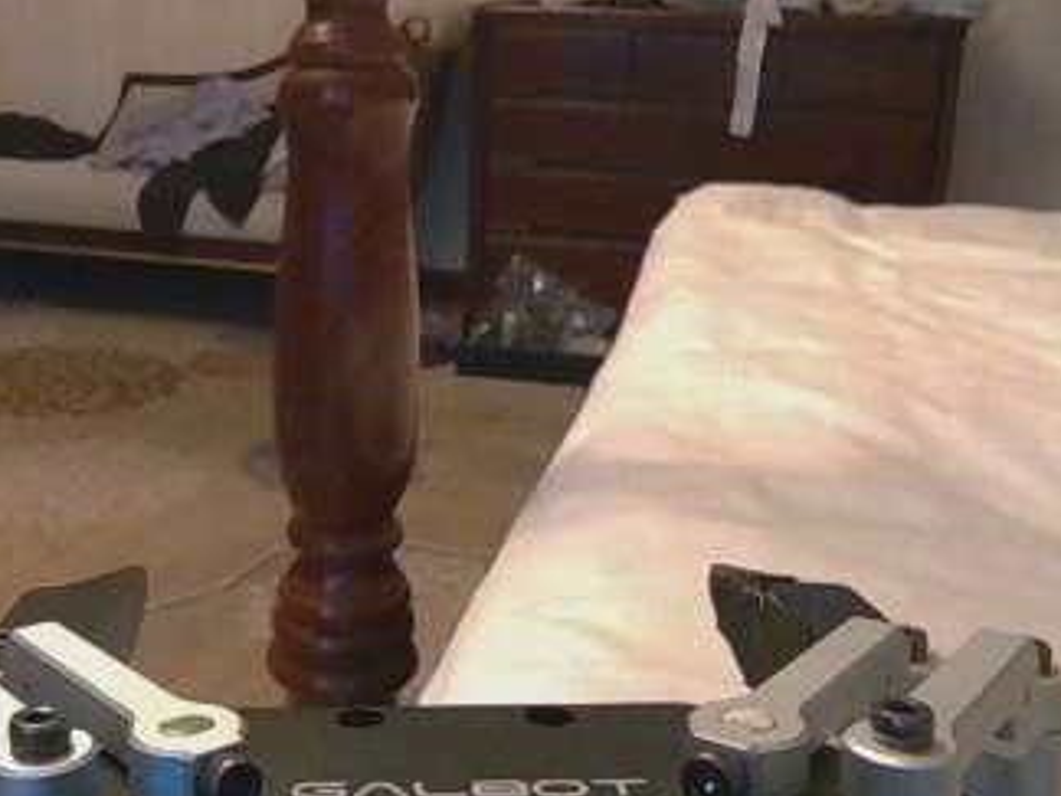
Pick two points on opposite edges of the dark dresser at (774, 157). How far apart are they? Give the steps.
Physical size ≈ 115.4 cm
Edges: (474, 152), (948, 160)
Size in pixels = √((948 - 474)² + (160 - 152)²) = 474 px
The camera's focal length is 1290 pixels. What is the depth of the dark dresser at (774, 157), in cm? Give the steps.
Depth = focal length · physical size / size in pixels = 1290 · 115.4 / 474 = 314.1 cm
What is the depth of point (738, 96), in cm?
314.3
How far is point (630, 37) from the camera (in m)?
3.218
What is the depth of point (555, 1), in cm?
333.8
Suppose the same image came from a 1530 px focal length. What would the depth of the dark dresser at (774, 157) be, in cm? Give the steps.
Depth = focal length · physical size / size in pixels = 1530 · 115.4 / 474 = 372.5 cm
